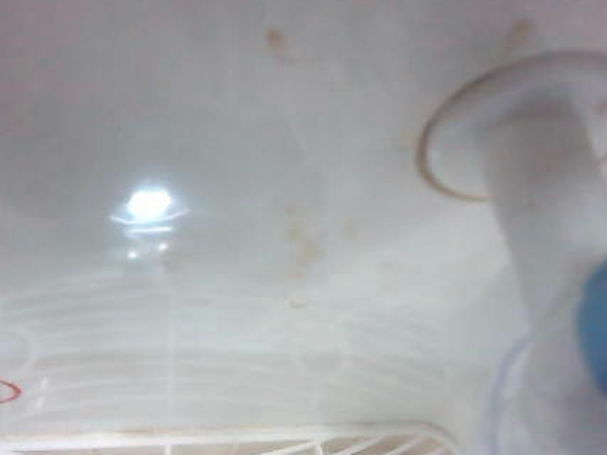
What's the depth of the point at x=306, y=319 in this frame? 15.9 cm.
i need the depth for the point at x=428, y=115 9.7 cm.
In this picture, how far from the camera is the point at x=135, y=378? 18.4 cm.
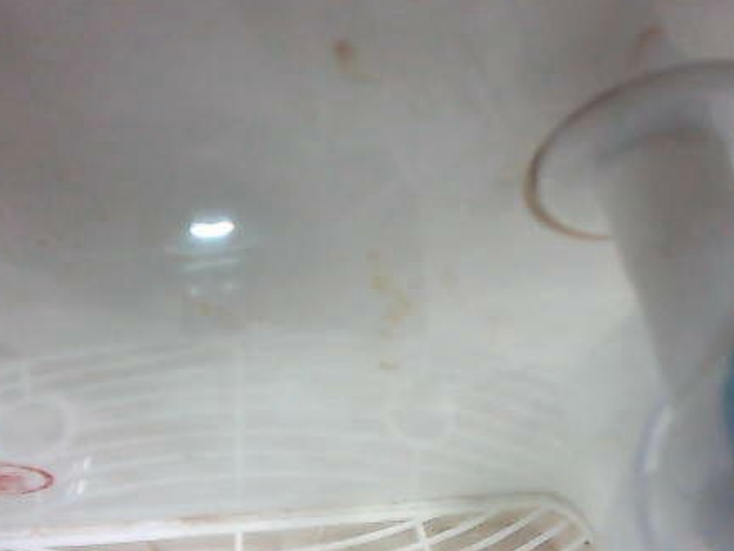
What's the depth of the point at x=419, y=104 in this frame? 8.7 cm.
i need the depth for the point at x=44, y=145 8.8 cm.
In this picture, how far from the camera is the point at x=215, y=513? 22.1 cm.
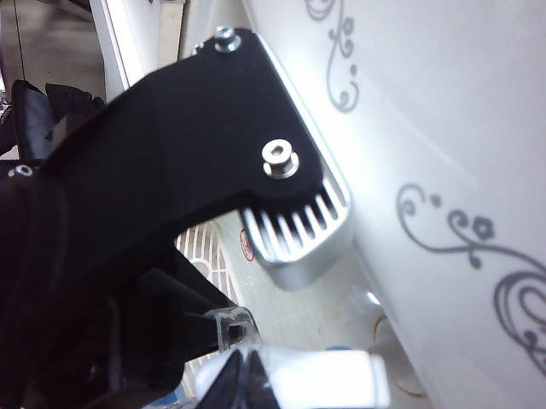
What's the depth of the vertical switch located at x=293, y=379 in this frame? 10.0 cm.
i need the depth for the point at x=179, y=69 9.8 cm.
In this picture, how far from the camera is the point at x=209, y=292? 16.5 cm.
